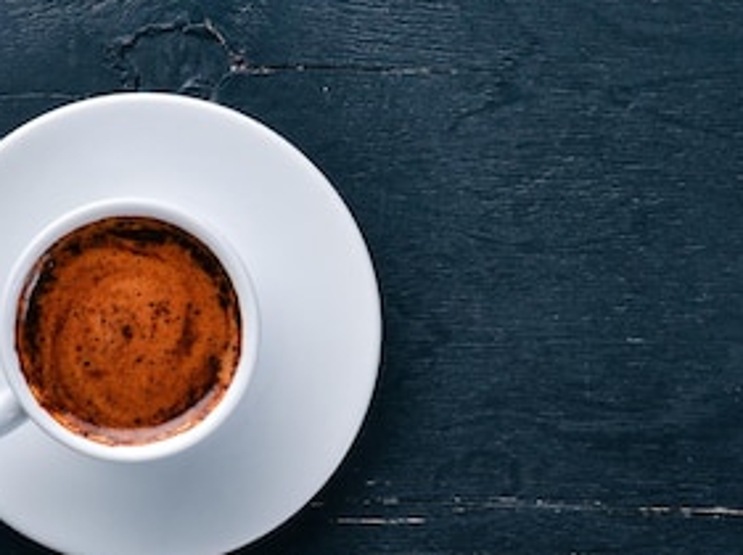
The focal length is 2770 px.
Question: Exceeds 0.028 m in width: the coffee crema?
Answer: Yes.

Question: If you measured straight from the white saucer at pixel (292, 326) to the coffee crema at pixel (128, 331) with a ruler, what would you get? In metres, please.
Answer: 0.046 m.

